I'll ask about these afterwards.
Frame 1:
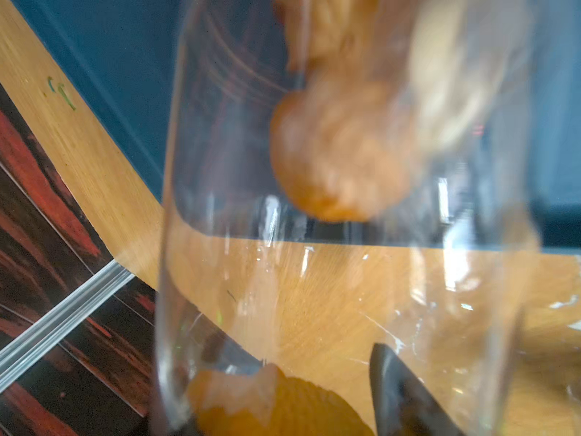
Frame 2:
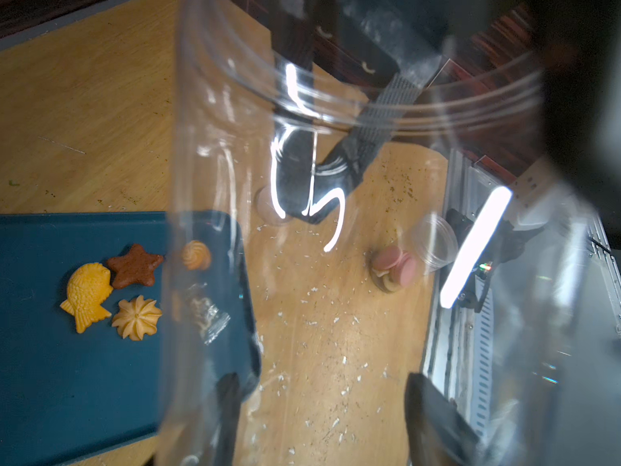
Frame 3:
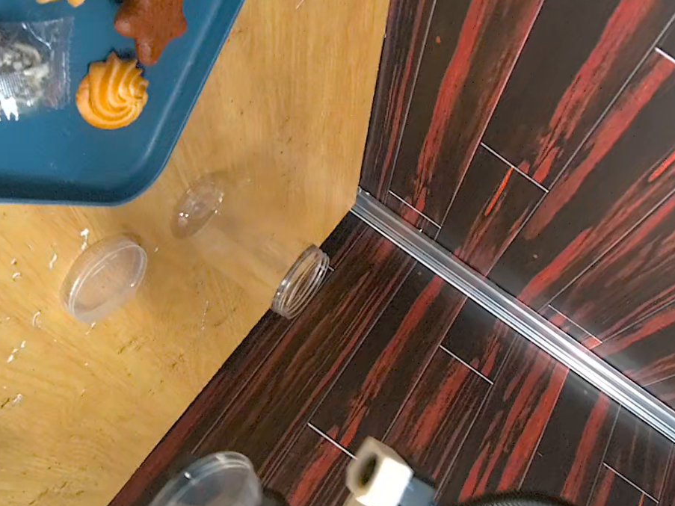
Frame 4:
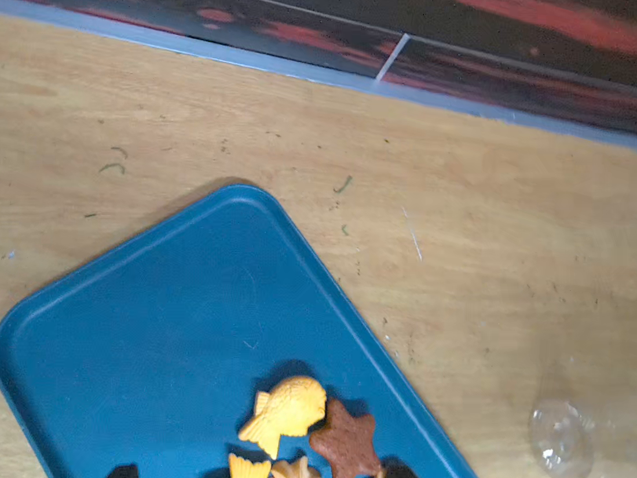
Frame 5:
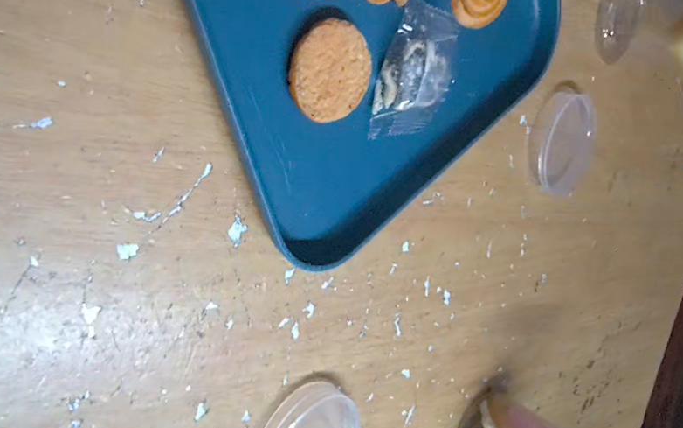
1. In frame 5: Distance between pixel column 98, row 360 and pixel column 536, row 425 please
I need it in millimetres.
326 mm
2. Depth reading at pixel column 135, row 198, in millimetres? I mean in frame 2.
351 mm
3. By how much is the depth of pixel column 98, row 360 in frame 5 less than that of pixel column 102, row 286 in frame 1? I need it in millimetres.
277 mm
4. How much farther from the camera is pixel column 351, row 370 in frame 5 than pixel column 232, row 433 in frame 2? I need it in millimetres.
251 mm
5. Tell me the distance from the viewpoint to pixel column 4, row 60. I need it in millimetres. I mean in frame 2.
371 mm
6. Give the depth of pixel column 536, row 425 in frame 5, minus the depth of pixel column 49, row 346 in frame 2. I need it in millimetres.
186 mm
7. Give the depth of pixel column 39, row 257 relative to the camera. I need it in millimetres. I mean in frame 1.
388 mm
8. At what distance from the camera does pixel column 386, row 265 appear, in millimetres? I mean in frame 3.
908 mm
